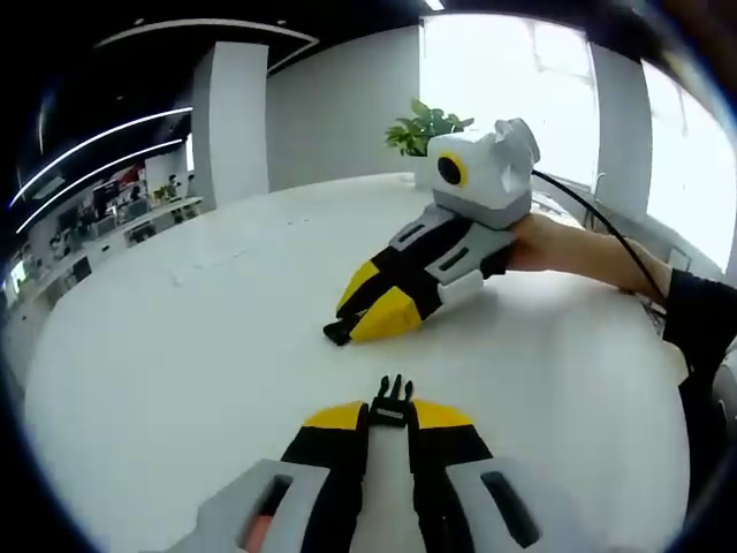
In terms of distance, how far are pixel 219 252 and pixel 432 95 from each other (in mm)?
2401

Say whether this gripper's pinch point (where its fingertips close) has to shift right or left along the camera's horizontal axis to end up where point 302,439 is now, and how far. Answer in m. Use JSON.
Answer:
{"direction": "left", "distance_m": 0.026}

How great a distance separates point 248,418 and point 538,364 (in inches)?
7.41

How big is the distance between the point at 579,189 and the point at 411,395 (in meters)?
2.376

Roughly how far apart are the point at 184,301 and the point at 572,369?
1.220 ft

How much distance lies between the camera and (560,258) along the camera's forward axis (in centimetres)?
18.6

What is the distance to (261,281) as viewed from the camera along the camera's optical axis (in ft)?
0.811

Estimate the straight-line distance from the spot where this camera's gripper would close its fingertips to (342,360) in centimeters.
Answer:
4.0

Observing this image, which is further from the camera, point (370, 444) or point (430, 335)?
point (430, 335)

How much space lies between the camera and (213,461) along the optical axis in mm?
83

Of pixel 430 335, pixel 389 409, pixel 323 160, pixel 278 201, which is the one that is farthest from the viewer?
pixel 323 160

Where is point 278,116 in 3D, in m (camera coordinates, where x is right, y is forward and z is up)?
(-1.148, 2.070, 1.959)

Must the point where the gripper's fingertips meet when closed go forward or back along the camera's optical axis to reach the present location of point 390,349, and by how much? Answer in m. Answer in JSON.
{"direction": "forward", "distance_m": 0.040}

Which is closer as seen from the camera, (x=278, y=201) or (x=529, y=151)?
(x=529, y=151)

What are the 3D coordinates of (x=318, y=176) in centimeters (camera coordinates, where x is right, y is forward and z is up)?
(-66.4, 237.7, 122.9)

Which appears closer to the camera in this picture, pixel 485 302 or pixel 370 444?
pixel 370 444

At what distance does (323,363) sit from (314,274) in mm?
128

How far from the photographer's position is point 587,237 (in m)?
0.179

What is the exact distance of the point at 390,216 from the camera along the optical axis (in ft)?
1.538

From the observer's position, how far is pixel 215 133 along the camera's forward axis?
60.45 inches

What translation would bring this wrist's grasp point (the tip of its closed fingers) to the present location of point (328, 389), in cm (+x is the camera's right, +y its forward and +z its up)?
(-2.8, 1.1, -0.7)

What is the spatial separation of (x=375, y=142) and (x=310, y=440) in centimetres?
248.0

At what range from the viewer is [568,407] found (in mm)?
105

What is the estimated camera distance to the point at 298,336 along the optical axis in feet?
0.574

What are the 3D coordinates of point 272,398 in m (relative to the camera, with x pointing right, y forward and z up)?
(-0.064, 0.125, -0.062)

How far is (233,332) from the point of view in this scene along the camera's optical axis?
176 mm

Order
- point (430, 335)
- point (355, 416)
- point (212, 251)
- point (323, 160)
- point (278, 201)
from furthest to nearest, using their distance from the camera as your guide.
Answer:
point (323, 160), point (278, 201), point (212, 251), point (430, 335), point (355, 416)
